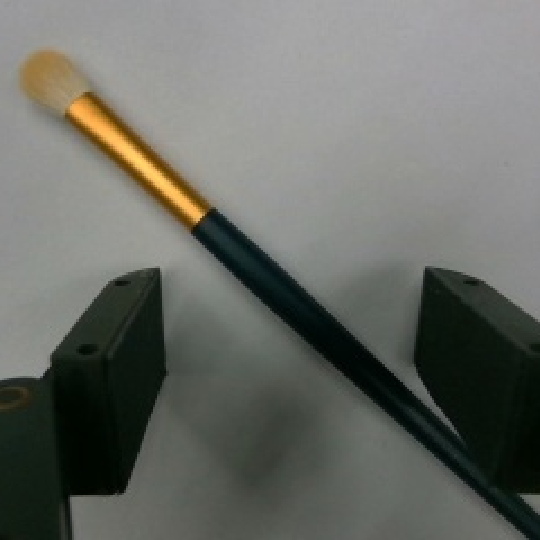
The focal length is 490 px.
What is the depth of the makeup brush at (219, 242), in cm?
11.8
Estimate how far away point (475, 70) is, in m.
0.11
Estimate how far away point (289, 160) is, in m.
0.11
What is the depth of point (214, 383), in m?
0.12
